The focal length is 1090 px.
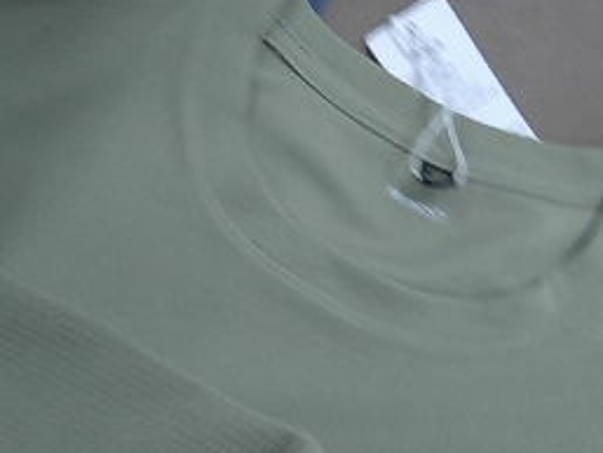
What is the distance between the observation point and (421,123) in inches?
17.48

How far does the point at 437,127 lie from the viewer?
445 mm

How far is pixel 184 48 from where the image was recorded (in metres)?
0.42

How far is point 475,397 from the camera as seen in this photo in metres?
0.43

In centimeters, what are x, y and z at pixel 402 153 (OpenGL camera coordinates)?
(4.0, 2.9, -43.9)

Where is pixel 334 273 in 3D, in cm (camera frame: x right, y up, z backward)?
(1.3, -1.8, -42.0)

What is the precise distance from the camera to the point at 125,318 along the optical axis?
1.295 ft

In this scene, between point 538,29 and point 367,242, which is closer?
point 367,242

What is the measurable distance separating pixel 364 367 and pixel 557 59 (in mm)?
159

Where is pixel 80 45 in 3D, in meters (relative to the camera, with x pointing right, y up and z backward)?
(-0.082, 0.067, -0.411)

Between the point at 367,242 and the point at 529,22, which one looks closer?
the point at 367,242

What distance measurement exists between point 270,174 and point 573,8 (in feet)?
0.52

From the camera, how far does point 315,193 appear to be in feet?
1.40

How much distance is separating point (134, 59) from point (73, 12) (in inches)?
1.09

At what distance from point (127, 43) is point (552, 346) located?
20.6 centimetres

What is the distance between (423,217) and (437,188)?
0.01 m

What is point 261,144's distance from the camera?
0.42 metres

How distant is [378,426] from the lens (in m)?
0.41

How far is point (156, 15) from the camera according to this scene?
1.384 feet

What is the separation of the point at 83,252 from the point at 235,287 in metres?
0.06
